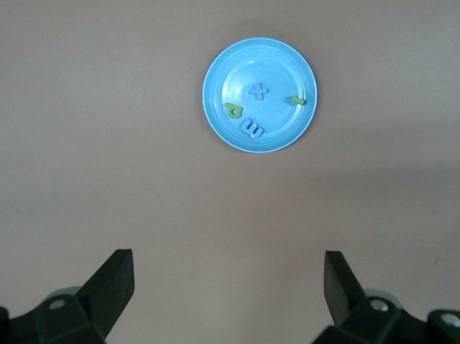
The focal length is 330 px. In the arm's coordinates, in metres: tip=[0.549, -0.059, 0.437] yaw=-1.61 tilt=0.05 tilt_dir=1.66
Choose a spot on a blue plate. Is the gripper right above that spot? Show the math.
Blue plate: pixel (260, 94)
Where the gripper would land: (254, 157)
Error right in the image ≈ 0.012 m
Error up in the image ≈ 0.115 m
Image right, in the arm's axes = (cos(yaw), sin(yaw)) = (cos(-1.61), sin(-1.61)) = (-0.039, -0.999)
Image up, in the arm's axes = (-sin(yaw), cos(yaw)) = (0.999, -0.039)
Move = error right × image right + error up × image up = 0.012 × (-0.039, -0.999) + 0.115 × (0.999, -0.039) = (0.114, -0.016) m
Goal = tip + move = (0.549, -0.059) + (0.114, -0.016) = (0.663, -0.075) m
Length of the move = √(0.114² + (-0.016)²) = 0.115 m
Lined up (within 0.02 m)? 0.115 ≥ 0.02, so no
